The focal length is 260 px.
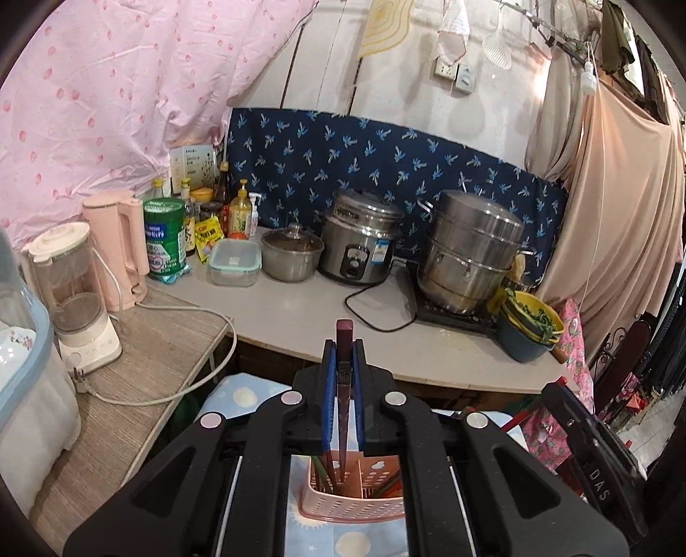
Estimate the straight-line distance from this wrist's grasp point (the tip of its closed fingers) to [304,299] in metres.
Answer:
0.582

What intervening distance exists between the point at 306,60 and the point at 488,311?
1213 millimetres

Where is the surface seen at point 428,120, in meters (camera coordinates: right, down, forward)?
(0.343, -0.637, 0.891)

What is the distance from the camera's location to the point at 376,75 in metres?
0.824

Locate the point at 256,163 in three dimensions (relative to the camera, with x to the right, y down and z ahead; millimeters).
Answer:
(-355, -463, 960)

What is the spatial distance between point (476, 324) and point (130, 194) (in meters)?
0.942

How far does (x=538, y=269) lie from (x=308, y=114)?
108.9 centimetres

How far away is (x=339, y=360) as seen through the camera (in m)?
0.118

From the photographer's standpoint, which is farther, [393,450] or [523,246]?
[523,246]

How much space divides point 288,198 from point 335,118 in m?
0.376

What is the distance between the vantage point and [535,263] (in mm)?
865

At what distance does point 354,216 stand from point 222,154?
68.5 centimetres

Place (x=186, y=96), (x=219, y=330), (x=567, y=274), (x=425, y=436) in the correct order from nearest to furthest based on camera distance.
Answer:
(x=425, y=436) → (x=219, y=330) → (x=186, y=96) → (x=567, y=274)

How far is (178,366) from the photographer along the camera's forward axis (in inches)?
14.81

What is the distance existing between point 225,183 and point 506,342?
106.8cm

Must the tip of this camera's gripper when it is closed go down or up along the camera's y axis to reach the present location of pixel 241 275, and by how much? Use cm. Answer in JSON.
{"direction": "up", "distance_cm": 4.0}

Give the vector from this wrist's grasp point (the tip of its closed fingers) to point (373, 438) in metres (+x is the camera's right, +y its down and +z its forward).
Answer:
(0.009, 0.011, -0.065)

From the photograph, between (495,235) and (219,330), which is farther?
(495,235)

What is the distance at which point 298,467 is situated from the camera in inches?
13.23

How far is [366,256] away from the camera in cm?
75.6

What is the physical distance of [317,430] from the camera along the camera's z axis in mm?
68

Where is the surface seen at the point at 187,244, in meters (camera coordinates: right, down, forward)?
(-0.494, -0.105, 0.721)

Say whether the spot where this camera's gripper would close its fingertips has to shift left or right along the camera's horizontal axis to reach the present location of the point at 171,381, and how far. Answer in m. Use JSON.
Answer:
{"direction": "left", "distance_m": 0.287}

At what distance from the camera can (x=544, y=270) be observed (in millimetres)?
867

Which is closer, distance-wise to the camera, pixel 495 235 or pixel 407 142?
pixel 495 235

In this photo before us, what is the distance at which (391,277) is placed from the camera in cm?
94.7

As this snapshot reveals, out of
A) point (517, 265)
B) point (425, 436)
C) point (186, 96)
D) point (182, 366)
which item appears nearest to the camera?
point (425, 436)
